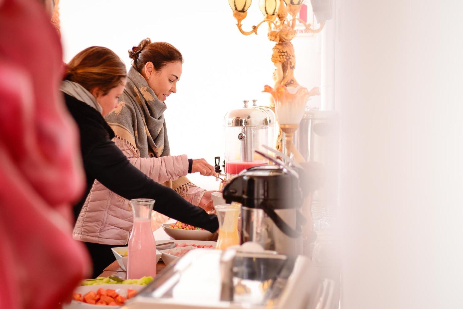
Question: Compute the real length of the black long-sleeve shirt.
Answer: 0.78 metres.

Question: Quick one: is the white ceramic bowl located at [187, 234] under 0.5 metres wide? Answer yes or no.
Answer: Yes.

Question: Tell me the width of the glass juice dispenser located at [245, 138] in the real world.
Answer: 0.22 metres.

